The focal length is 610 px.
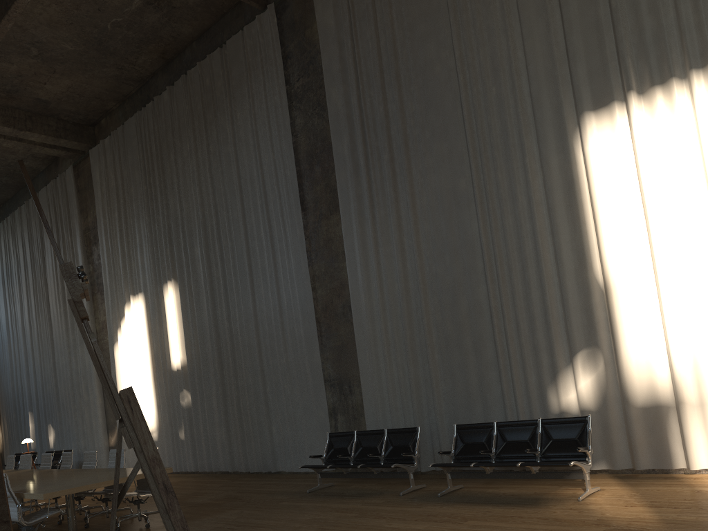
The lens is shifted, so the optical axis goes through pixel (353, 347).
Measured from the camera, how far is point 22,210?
19.6m

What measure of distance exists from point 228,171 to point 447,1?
17.8 ft

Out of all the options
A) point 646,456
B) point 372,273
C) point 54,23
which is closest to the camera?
point 646,456

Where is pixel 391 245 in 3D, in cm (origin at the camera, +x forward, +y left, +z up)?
(960, -60, 162)

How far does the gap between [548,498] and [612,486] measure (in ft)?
2.69

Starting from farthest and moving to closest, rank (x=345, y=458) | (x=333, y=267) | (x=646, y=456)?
(x=333, y=267) → (x=345, y=458) → (x=646, y=456)

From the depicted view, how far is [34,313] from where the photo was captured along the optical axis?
19169 mm

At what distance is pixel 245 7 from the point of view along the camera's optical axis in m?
12.0

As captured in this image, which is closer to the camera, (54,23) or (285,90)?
(285,90)

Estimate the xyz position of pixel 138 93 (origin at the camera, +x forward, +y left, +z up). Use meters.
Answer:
(14.81, 5.25, 6.19)

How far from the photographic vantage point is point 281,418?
37.6ft

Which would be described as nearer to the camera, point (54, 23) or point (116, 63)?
point (54, 23)

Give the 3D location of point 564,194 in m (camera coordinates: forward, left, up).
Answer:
(7.68, -2.66, 1.94)

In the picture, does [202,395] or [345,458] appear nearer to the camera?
[345,458]

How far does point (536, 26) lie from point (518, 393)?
15.7ft

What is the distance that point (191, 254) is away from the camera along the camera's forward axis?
1321cm

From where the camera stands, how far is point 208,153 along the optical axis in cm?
1268

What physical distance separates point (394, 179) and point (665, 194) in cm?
397

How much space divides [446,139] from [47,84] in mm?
10431

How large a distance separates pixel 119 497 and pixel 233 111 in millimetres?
11873

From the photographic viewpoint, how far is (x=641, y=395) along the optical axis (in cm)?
715

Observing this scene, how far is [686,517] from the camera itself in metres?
5.25

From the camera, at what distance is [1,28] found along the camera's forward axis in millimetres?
11105
